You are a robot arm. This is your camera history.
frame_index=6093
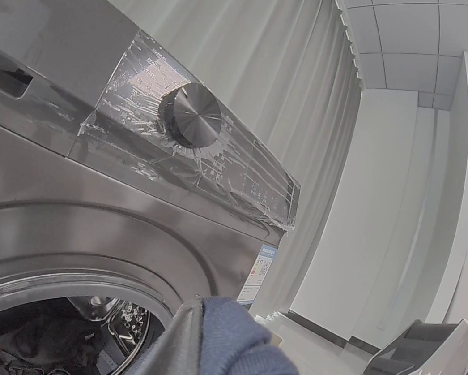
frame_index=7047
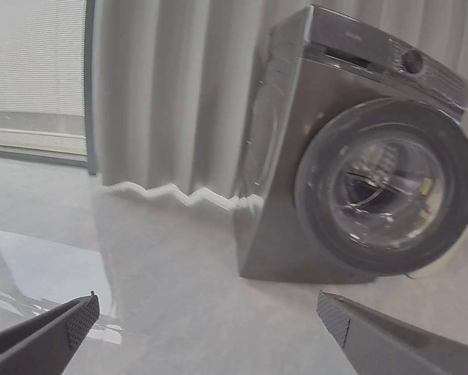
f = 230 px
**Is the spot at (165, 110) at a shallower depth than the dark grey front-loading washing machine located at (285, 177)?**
Nope

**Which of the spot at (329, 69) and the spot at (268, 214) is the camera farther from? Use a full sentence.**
Given the spot at (329, 69) and the spot at (268, 214), the farther one from the lens is the spot at (268, 214).

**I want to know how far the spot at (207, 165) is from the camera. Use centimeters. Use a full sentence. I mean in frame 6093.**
The estimated depth of the spot at (207, 165) from the camera is 22.7cm.

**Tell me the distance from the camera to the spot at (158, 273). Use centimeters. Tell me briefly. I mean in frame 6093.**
The spot at (158, 273) sits 23.4cm from the camera.

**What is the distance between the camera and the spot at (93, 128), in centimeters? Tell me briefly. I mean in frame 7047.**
The spot at (93, 128) sits 100.2cm from the camera.

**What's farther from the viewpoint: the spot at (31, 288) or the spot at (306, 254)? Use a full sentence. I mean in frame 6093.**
Of the spot at (31, 288) and the spot at (306, 254), the camera is farther from the spot at (306, 254).

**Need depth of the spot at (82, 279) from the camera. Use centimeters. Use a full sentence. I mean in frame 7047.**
The range from the camera to the spot at (82, 279) is 62.6cm.

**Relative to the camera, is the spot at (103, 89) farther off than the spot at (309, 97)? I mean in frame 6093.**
Nope

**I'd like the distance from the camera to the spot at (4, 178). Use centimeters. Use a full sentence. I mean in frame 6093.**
The camera's distance to the spot at (4, 178) comes out to 10.7cm.

